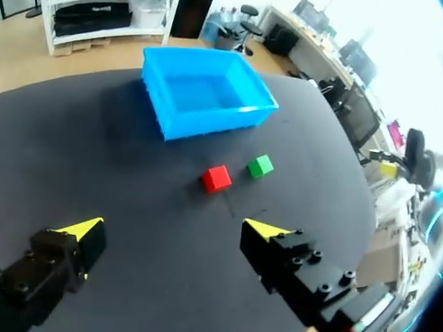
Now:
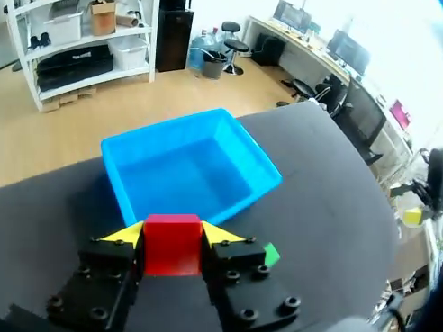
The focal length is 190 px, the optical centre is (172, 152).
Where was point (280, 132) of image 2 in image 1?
[279, 91]
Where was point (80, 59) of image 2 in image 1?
[99, 12]
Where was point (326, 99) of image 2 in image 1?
[327, 96]
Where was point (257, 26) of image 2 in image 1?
[275, 16]
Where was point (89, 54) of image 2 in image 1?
[109, 8]
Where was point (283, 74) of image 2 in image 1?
[290, 65]
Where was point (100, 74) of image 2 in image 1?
[116, 28]
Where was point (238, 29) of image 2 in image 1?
[256, 14]
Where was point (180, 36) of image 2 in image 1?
[199, 8]
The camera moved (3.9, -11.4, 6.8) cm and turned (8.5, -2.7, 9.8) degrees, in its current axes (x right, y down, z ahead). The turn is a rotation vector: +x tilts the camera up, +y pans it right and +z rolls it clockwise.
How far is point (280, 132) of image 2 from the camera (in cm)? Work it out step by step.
Same point in image 1: (279, 91)
Lens distortion: too large to triangulate
Estimated depth ~ 42.6 cm
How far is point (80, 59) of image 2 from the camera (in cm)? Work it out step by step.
Same point in image 1: (99, 12)
Lens distortion: too large to triangulate
Estimated depth ~ 136.9 cm
